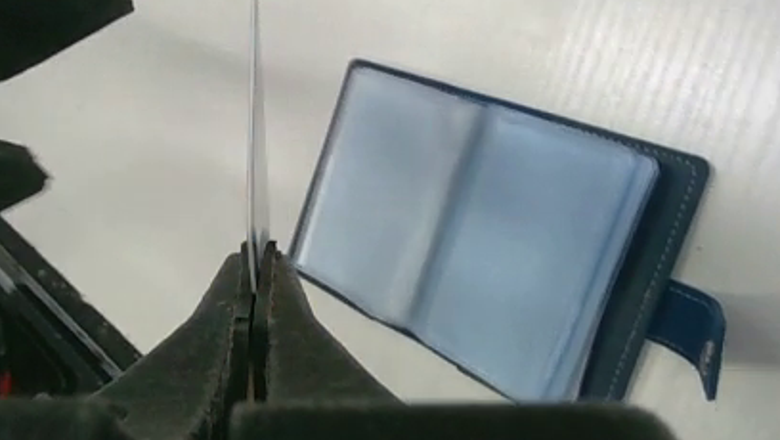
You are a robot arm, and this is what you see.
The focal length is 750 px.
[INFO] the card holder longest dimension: 16.8 cm
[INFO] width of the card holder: 10.0 cm
